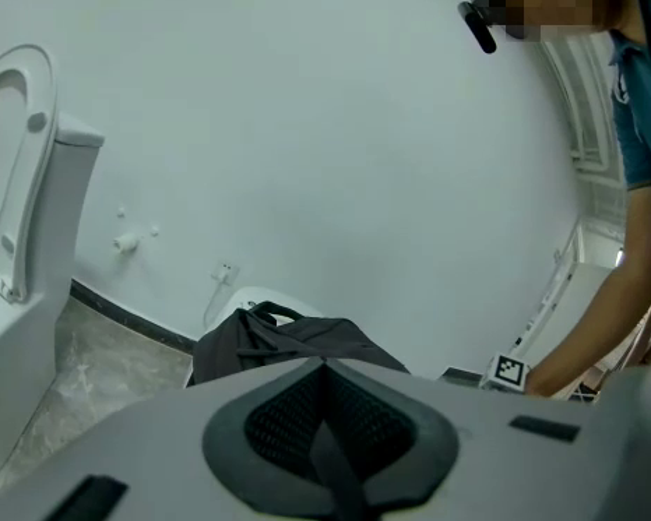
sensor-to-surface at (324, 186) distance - 0.69 metres
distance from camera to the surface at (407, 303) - 0.99 metres
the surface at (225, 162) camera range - 0.58 metres
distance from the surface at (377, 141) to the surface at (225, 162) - 0.52 metres
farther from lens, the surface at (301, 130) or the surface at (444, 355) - the surface at (444, 355)
